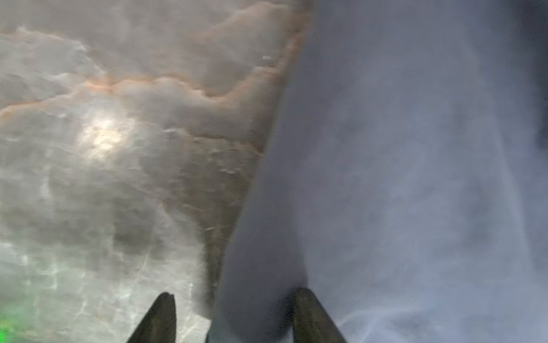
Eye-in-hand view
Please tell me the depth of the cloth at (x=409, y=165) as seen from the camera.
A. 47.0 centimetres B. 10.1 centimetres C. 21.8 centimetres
B.
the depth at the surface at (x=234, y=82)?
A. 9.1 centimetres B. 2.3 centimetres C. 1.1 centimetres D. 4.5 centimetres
A.
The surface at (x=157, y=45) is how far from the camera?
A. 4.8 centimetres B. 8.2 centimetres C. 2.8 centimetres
B.
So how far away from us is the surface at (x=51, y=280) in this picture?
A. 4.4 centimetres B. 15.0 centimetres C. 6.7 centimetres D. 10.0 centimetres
D.
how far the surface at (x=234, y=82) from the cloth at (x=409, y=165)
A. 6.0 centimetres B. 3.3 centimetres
A.
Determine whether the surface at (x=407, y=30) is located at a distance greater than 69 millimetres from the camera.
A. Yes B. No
A.
